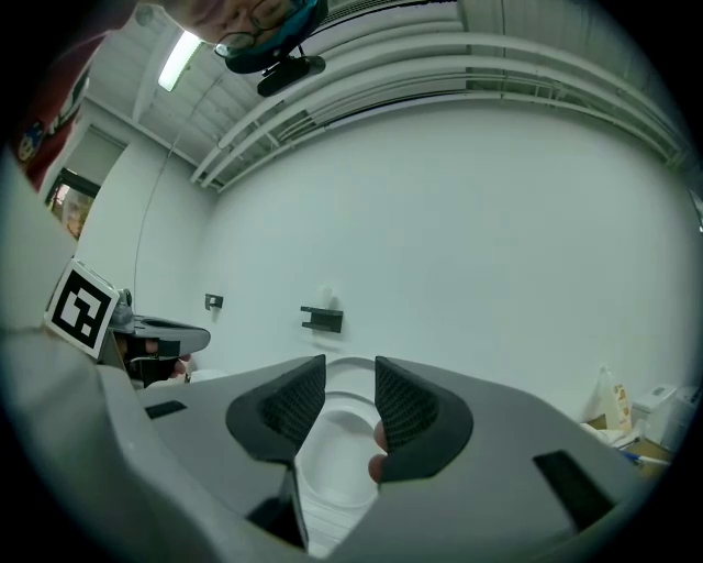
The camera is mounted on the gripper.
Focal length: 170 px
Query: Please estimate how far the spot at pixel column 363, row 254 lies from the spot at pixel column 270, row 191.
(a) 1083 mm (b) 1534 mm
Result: a
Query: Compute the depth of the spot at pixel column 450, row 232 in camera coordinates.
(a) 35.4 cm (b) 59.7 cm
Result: b
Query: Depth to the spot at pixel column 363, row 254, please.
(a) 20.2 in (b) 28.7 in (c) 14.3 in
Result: b
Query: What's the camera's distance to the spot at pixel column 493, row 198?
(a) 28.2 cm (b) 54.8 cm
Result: b
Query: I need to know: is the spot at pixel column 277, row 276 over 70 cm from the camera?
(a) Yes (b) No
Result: a
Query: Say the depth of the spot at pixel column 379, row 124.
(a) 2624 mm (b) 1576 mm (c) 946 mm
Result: c
